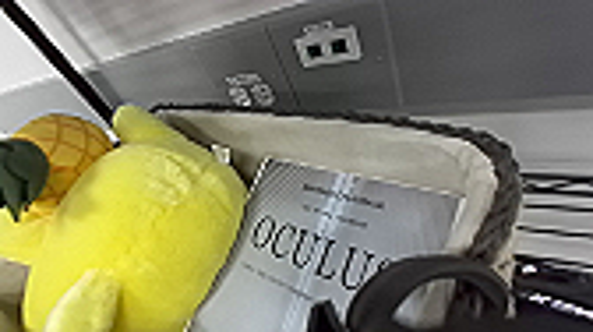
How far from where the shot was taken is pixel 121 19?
0.495 meters

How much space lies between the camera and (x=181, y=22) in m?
0.441

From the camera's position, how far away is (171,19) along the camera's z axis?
1.463ft

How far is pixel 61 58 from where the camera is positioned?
535 mm

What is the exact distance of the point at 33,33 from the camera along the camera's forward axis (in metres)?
0.500

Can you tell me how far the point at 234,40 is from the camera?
36.1cm
